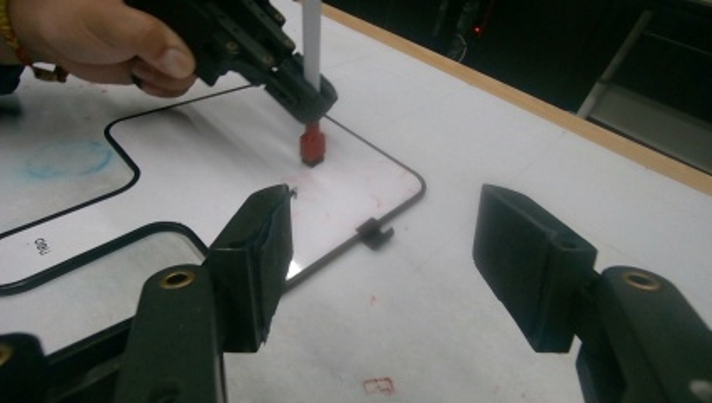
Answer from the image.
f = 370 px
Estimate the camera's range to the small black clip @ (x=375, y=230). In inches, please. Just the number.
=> 9.2
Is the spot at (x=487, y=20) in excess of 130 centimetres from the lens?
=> yes
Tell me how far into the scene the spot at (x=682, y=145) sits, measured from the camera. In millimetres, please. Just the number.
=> 1339
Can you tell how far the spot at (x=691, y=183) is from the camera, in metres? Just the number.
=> 0.364
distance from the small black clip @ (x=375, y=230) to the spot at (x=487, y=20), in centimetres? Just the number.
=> 195.7
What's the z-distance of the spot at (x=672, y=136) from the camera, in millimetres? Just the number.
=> 1349
